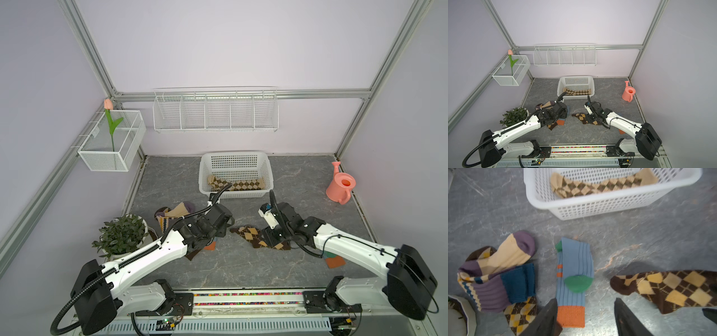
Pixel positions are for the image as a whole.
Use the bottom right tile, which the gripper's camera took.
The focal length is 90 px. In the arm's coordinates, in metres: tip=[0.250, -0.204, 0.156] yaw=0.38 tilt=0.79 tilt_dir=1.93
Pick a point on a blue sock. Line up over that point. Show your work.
Blue sock: at (573, 269)
Where the gripper would land: (583, 292)
Error right in the picture ≈ -0.023 m
Error up in the picture ≈ 0.049 m
Picture right, in the arm's axes = (cos(yaw), sin(yaw)) = (cos(0.38), sin(0.38)) = (0.929, 0.371)
Picture up, in the arm's axes = (-sin(yaw), cos(yaw)) = (-0.371, 0.929)
Move = error right · picture right + error up · picture up = -0.023 · (0.929, 0.371) + 0.049 · (-0.371, 0.929) = (-0.040, 0.037) m
Target = tip + move = (0.250, -0.204) + (-0.040, 0.037) = (0.210, -0.167) m
Length of the move = √((-0.040)² + 0.037²) = 0.054 m
Already lined up (within 0.02 m)? 0.054 ≥ 0.02, so no
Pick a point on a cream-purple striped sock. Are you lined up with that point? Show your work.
Cream-purple striped sock: at (506, 258)
Where the gripper would land: (583, 292)
Error right in the picture ≈ -0.189 m
Error up in the picture ≈ 0.076 m
Picture right, in the arm's axes = (cos(yaw), sin(yaw)) = (cos(0.38), sin(0.38)) = (0.929, 0.371)
Picture up, in the arm's axes = (-sin(yaw), cos(yaw)) = (-0.371, 0.929)
Move = error right · picture right + error up · picture up = -0.189 · (0.929, 0.371) + 0.076 · (-0.371, 0.929) = (-0.204, 0.000) m
Target = tip + move = (0.250, -0.204) + (-0.204, 0.000) = (0.046, -0.204) m
Length of the move = √((-0.204)² + 0.000²) = 0.204 m
Lined up (within 0.02 m)? 0.204 ≥ 0.02, so no
